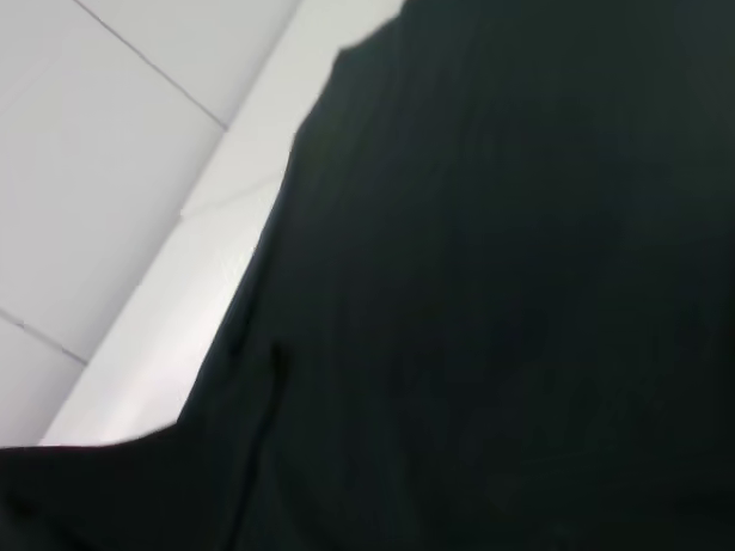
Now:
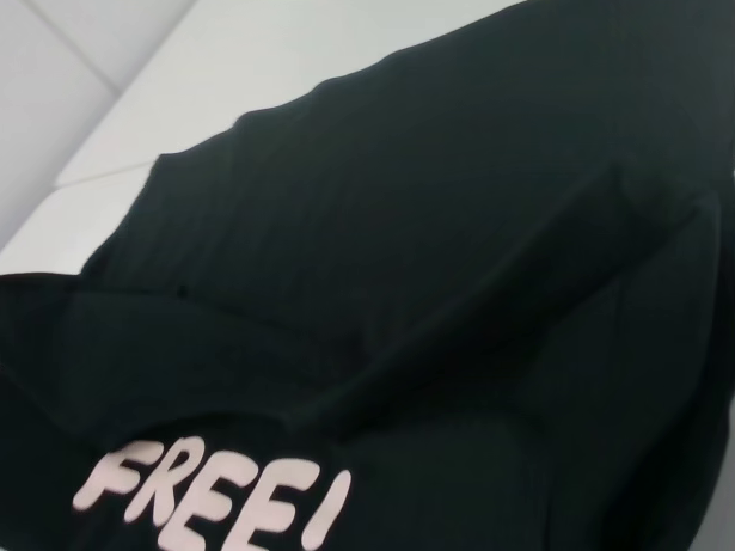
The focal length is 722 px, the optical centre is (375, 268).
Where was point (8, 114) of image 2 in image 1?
[133, 162]
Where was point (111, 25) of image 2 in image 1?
[211, 70]
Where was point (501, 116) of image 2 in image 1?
[573, 88]
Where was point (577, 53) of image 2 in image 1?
[640, 18]
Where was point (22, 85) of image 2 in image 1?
[141, 135]
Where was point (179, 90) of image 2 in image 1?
[277, 118]
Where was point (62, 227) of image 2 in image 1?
[190, 254]
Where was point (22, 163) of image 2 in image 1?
[148, 204]
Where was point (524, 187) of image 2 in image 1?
[600, 148]
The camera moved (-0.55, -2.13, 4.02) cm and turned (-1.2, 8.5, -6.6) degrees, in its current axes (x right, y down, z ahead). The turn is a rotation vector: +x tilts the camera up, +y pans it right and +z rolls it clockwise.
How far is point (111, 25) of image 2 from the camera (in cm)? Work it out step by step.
Same point in image 1: (211, 70)
Lens distortion: small
With the camera's turn undone = (211, 70) rotated by (1.2, -8.5, 6.6) degrees = (119, 20)
Shift in x = 119 - 111 = 8 px, too small to triangulate
Depth ~ 99.6 cm
